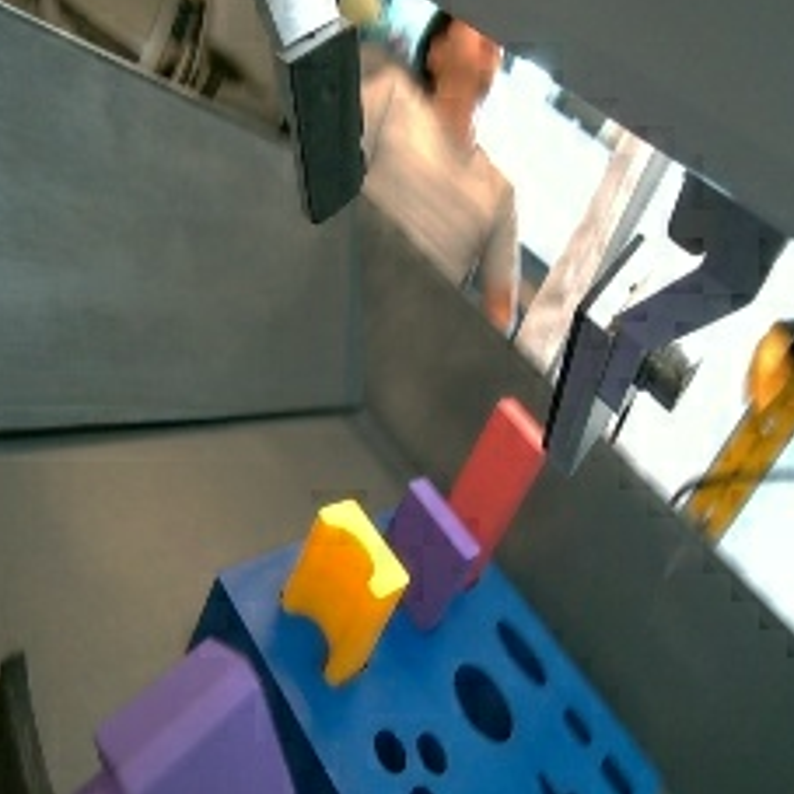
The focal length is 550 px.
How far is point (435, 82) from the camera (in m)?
1.279
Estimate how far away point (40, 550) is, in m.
0.296
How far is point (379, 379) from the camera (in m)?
0.617
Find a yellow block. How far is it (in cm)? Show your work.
Pixel: (348, 578)
Opposite edges: (294, 567), (391, 618)
Size in the image = √((391 − 294)² + (618 − 567)²) = 110 px
Real size ≈ 5.5 cm
Distance from the camera = focal length × real size / size in the image = 550 × 5.5 / 110 = 27.5 cm
